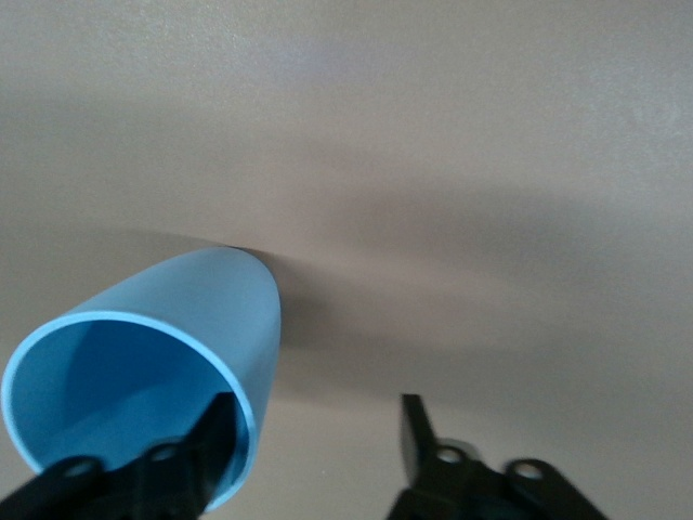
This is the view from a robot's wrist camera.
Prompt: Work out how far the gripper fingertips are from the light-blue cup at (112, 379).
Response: Looks like 0.086 meters.

